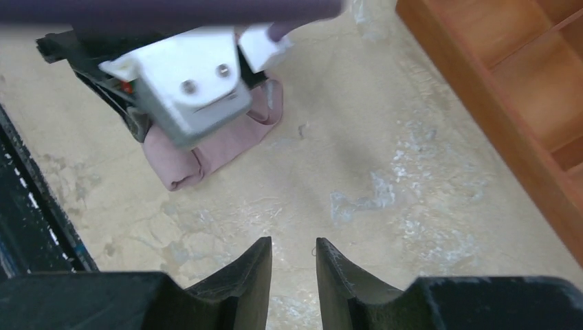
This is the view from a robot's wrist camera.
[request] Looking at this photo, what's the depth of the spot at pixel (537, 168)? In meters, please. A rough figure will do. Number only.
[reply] 0.21
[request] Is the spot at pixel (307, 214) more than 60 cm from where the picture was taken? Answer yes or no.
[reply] No.
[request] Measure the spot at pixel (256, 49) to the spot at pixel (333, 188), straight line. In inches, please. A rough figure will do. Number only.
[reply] 6
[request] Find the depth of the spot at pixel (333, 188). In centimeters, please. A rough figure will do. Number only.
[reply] 27
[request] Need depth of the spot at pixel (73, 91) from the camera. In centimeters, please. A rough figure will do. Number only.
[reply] 31
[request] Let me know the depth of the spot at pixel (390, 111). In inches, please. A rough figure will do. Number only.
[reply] 10
